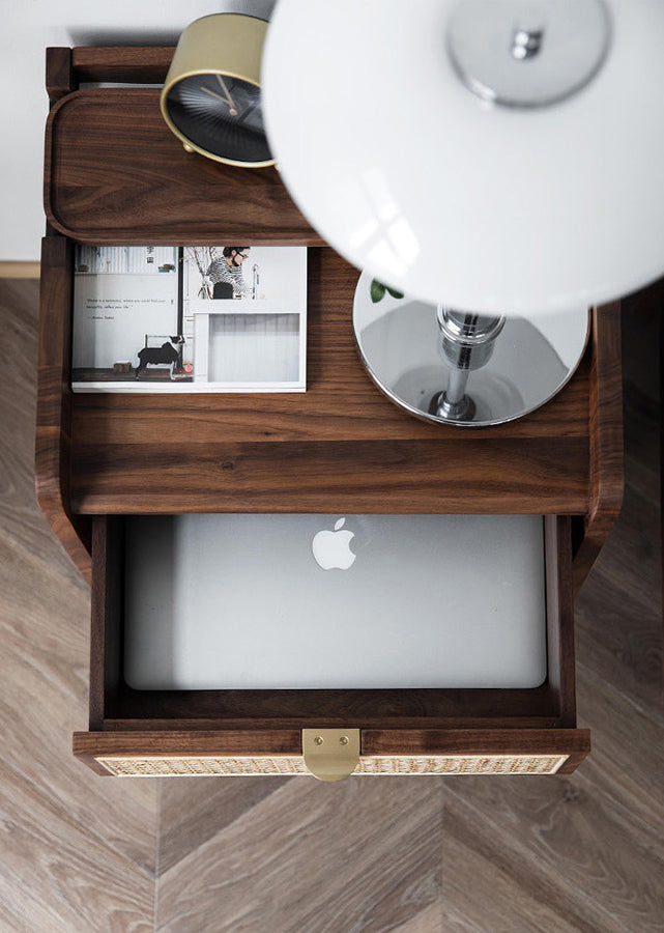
Query: I'd like the real length of the chrome lamp base, please. I need it in inches. Reply in plain English.
Result: I'd put the chrome lamp base at 6.2 inches.
Query: Report the depth value at the open drawer. I need it in inches. Reply in plain English.
Result: Roughly 40.9 inches from the viewpoint.
Query: Guess the length of the open magazine. I need it in inches. Reply in plain English.
Result: Best guess, 6.7 inches.
Query: From where this photo was taken, how far away is the silver laptop at (x=333, y=601)? I need it in inches. Reply in plain English.
Result: Depth: 41.4 inches.
Query: How long do you think the open drawer is? I need it in inches. Reply in plain English.
Result: I'd say 14.3 inches.
Query: Distance, the open magazine at (x=190, y=318) to the open drawer at (x=314, y=698)? I need it in inches. Reply in plain English.
Result: That's roughly 12.0 inches.
Query: Estimate the actual length of the silver laptop at (x=333, y=601). I need it in inches. Reply in plain English.
Result: About 12.8 inches.
Query: How far does the woven cane panel at (x=362, y=767) extend at its longest? I need it in inches. Reply in plain English.
Result: I'd guess 13.7 inches.
